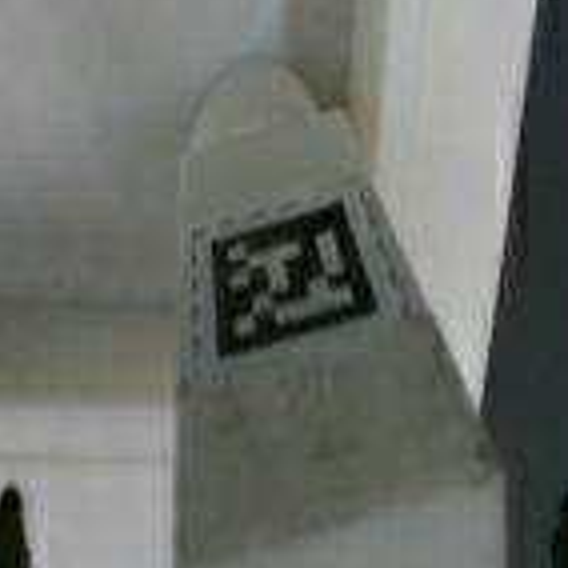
pixel (x=246, y=74) depth	13cm
distance camera to pixel (x=102, y=74)	13cm
camera depth of pixel (x=34, y=270)	14cm
depth at pixel (x=462, y=102)	12cm
nearer of pixel (x=154, y=390) and pixel (x=350, y=278)	pixel (x=350, y=278)
distance camera to pixel (x=270, y=338)	8cm
